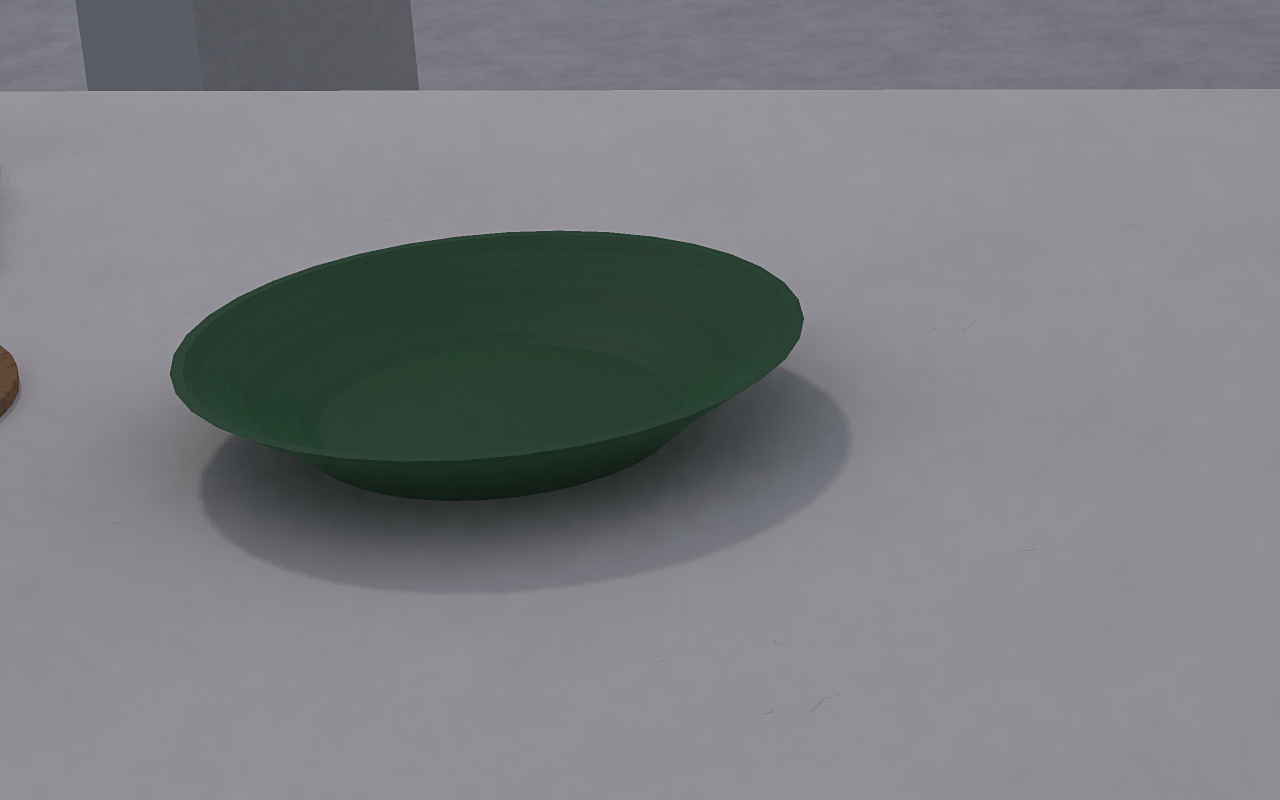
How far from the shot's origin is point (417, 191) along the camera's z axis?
1.031 metres

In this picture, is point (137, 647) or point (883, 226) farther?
point (883, 226)

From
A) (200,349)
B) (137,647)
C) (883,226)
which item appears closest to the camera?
(137,647)

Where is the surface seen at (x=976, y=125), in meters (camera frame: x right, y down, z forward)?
(0.102, -0.084, 1.051)

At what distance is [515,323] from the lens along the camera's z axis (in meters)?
0.898

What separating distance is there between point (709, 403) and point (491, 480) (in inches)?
2.10

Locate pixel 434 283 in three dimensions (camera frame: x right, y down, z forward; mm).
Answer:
(-54, -31, 906)

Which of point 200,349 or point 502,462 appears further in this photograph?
point 200,349

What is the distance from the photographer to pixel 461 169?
104.8 centimetres

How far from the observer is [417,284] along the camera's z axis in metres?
0.905

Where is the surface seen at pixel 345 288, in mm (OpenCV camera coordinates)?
(-77, -29, 899)

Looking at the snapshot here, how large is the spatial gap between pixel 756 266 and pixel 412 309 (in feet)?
0.302

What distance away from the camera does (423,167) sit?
1052 millimetres

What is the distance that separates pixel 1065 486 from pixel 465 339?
17.9 cm

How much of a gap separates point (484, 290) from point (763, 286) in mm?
81

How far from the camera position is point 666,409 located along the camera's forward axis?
845 mm

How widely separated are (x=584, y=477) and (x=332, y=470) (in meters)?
0.059

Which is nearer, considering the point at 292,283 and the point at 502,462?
the point at 502,462

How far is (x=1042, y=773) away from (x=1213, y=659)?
0.194 feet

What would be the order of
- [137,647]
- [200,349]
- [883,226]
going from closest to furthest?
[137,647], [200,349], [883,226]

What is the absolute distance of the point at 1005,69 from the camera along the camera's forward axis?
4.105m

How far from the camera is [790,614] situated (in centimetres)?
74.1

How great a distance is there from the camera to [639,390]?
0.858m
